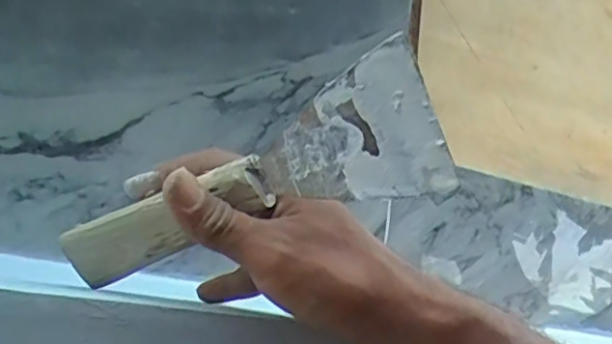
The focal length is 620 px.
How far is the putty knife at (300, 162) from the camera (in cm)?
30.3
